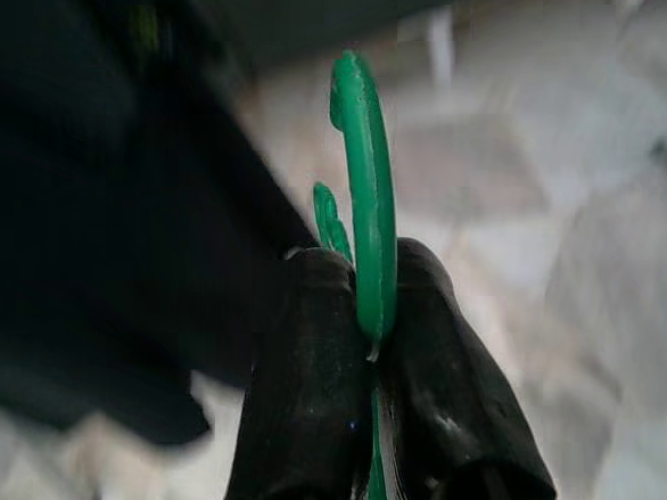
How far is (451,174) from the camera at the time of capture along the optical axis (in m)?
0.899

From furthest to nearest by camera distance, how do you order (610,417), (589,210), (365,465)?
1. (589,210)
2. (610,417)
3. (365,465)

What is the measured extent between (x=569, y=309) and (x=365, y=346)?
78.3 cm

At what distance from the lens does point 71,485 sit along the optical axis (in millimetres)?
853

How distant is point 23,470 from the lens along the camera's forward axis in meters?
0.898

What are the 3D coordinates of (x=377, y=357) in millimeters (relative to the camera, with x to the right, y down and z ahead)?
(6, 15, 64)

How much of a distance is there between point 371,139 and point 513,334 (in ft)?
2.485

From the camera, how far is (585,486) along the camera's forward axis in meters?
0.622

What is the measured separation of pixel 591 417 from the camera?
2.164 feet

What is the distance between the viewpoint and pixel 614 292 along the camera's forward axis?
74.2 cm

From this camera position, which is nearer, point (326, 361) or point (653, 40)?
point (326, 361)

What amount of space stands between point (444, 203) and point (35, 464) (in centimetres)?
94.2

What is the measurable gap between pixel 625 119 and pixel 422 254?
0.956 meters

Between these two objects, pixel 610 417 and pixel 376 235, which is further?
pixel 610 417

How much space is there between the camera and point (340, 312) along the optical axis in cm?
6.5

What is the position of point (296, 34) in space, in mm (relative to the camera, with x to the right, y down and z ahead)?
(-69, -399, 844)

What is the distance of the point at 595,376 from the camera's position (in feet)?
2.255
